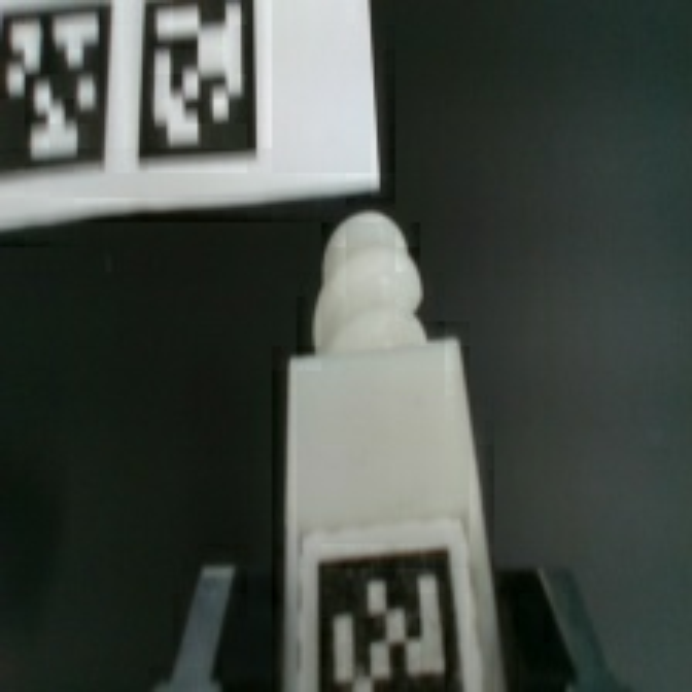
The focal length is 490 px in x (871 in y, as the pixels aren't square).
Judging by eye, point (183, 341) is 18.9 centimetres from the camera.
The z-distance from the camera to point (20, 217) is 19.4 centimetres.
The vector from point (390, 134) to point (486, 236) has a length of 4.6 centimetres.
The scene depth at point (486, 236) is 19.9 centimetres.
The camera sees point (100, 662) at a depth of 17.1 centimetres.
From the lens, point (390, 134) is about 20.5 centimetres away.
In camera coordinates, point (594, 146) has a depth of 20.6 centimetres.
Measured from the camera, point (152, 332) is 18.9 centimetres away.
